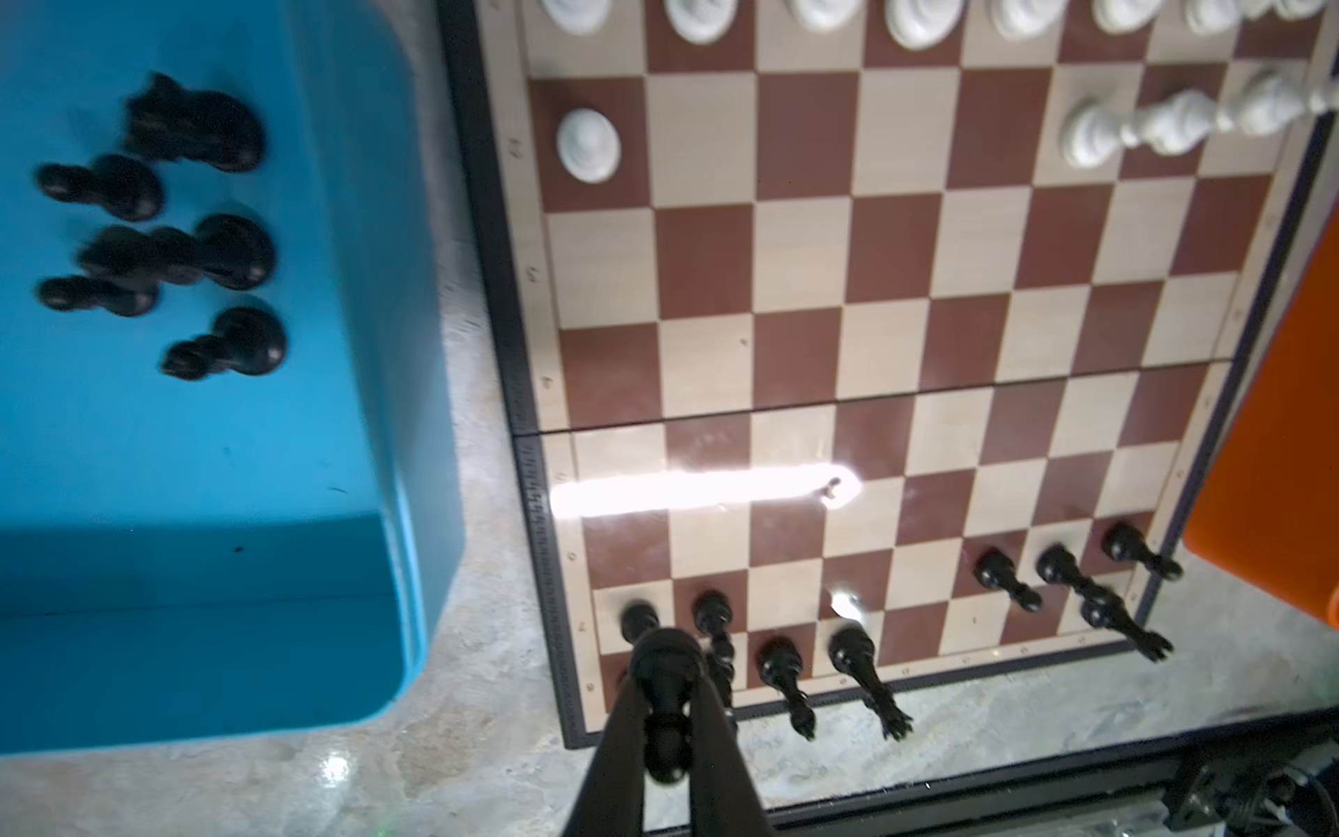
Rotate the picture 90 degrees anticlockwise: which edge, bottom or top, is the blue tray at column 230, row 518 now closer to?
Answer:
bottom
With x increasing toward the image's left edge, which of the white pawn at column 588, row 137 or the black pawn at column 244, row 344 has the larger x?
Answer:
the black pawn
